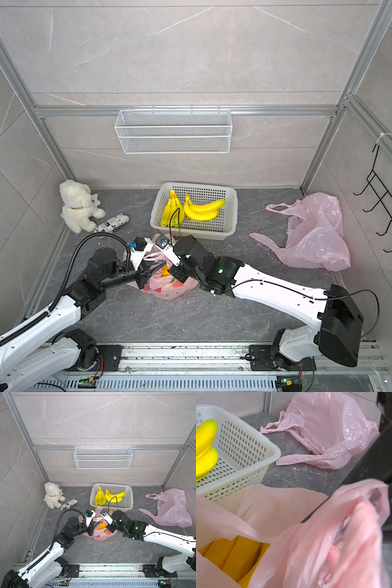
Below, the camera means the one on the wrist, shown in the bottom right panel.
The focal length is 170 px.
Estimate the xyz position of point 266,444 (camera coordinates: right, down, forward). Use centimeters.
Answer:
(-6.0, -9.5, 37.8)

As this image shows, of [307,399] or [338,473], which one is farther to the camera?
[307,399]

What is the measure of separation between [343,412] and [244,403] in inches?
17.23

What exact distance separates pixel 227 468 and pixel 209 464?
73 mm

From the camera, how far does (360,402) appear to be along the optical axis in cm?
64.6

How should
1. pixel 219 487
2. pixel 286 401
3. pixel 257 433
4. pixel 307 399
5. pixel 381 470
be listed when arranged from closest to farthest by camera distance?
pixel 381 470 < pixel 219 487 < pixel 257 433 < pixel 307 399 < pixel 286 401

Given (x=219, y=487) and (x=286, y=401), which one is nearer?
(x=219, y=487)

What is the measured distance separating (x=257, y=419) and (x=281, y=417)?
0.104 meters

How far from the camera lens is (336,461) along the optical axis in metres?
0.530

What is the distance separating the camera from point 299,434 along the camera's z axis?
664mm

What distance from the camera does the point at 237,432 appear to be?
16.78 inches

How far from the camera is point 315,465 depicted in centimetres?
54.8

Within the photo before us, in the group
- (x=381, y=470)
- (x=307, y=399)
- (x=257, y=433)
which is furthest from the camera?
(x=307, y=399)

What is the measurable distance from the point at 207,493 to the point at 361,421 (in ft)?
1.621

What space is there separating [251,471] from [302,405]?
44.3 centimetres

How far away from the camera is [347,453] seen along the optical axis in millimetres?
555

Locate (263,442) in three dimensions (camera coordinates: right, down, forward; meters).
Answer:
(-0.070, -0.100, 0.385)

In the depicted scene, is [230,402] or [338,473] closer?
[338,473]

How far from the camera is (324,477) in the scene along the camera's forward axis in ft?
1.712

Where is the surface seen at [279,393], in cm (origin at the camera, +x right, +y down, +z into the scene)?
(-6.6, -41.5, 79.8)

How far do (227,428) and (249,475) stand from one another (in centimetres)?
18.7

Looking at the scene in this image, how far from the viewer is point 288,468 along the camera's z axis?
1.677 feet

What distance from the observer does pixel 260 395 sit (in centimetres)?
80.5
